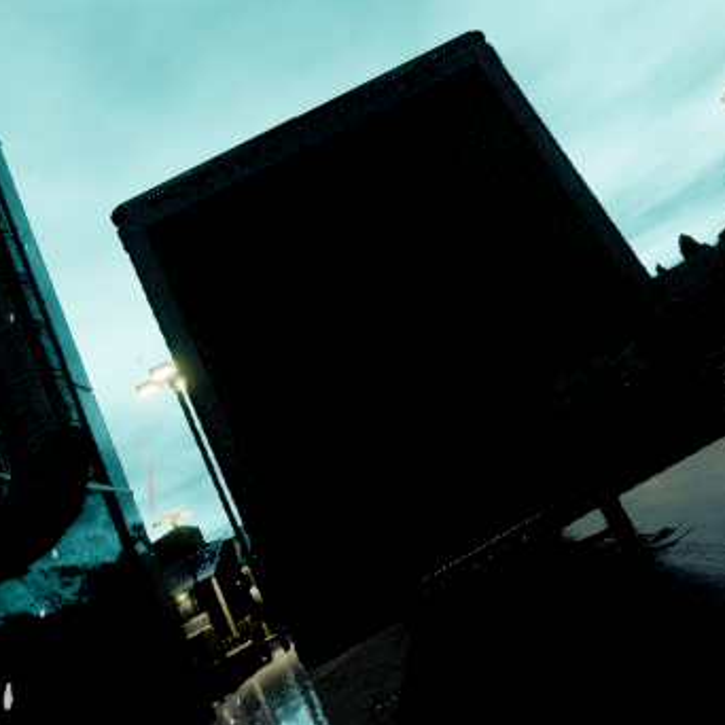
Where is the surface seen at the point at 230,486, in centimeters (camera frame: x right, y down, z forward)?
(-71, 64, 381)

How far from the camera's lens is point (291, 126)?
4.22m

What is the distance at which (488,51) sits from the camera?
4.12 meters

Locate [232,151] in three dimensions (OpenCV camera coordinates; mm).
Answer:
(-807, -1344, 4195)

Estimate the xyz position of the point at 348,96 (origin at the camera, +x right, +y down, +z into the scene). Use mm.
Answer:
(-80, -1720, 4202)

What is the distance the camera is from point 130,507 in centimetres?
1513

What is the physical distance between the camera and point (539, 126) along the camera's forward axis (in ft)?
13.1

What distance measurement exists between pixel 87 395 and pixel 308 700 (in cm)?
890

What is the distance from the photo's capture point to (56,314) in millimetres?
16206

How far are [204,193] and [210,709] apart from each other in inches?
511

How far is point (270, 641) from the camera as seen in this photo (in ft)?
135

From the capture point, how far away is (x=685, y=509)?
963cm

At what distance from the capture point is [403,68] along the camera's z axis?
13.8 ft

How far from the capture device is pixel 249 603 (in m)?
55.1
